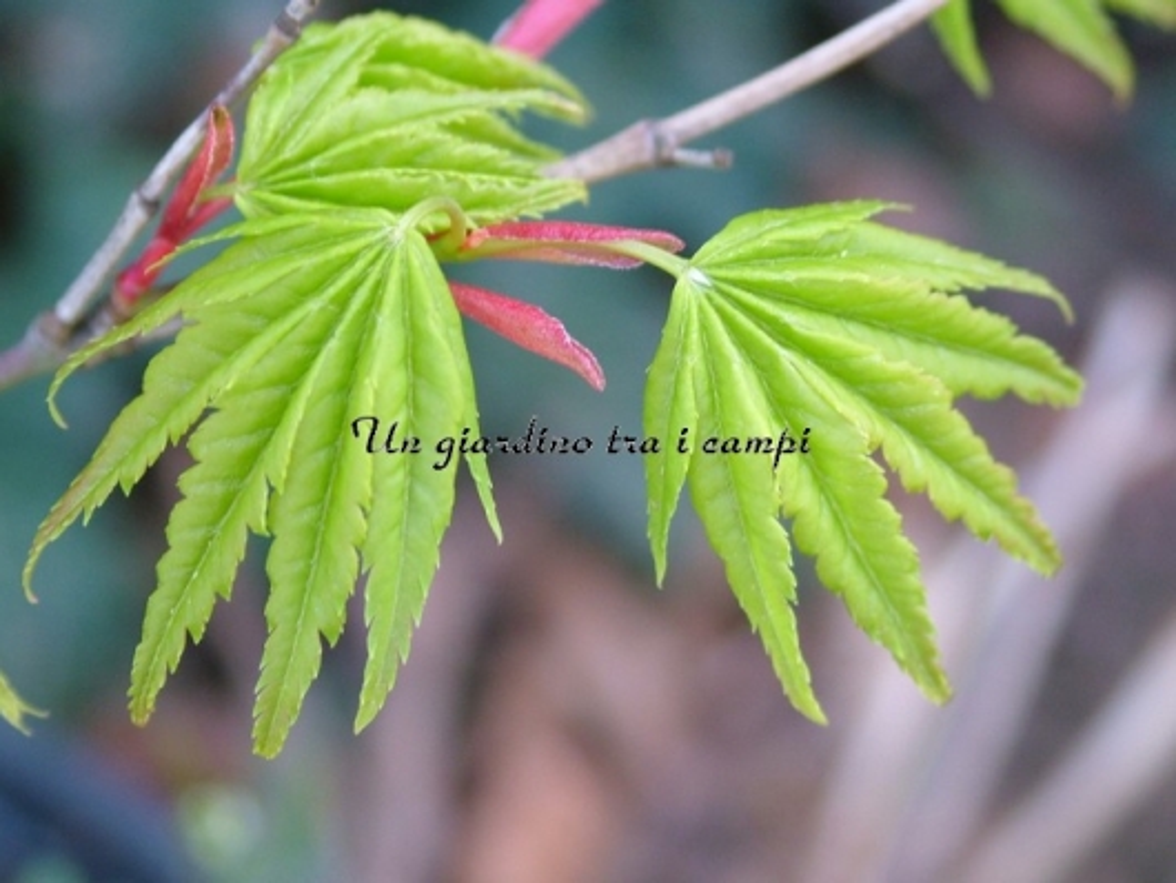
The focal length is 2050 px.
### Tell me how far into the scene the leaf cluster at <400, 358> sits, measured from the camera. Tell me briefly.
Close to 138 mm.

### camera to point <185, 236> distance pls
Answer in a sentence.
I'd estimate 149 mm.

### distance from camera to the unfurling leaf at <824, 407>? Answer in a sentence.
It's 141 mm away.

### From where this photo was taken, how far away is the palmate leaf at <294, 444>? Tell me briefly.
Roughly 138 mm from the viewpoint.

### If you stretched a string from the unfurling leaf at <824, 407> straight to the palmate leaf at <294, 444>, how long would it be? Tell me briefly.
approx 36 mm

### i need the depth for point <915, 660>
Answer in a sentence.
I'd estimate 142 mm.

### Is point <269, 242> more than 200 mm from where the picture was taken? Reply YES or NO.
NO.

